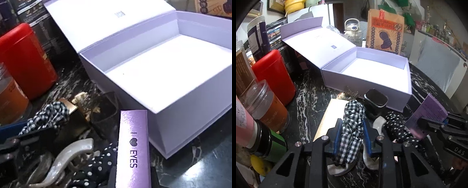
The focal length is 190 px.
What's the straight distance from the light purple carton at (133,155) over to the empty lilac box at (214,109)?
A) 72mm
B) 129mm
B
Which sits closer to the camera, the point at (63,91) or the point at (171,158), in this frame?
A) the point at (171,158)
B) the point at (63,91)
A
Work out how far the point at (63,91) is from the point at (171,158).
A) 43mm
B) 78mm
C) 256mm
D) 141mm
C
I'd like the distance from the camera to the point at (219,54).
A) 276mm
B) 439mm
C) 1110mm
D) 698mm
A
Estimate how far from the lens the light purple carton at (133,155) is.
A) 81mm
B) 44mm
A
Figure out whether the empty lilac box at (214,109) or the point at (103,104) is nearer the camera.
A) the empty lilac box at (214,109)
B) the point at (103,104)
A
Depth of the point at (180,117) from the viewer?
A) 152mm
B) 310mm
A
